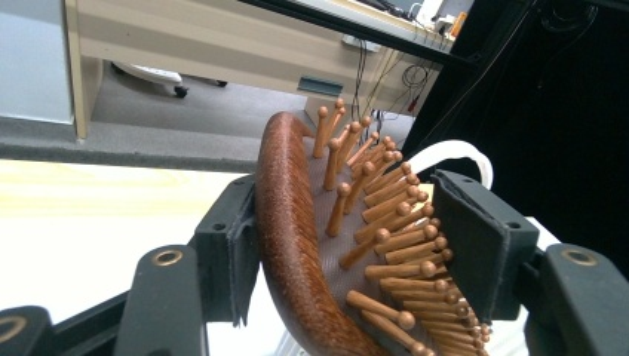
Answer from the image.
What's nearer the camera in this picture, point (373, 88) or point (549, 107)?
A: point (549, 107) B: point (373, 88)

A

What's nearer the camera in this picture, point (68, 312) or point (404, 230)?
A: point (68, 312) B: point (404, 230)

B

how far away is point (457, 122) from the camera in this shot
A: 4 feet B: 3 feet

A

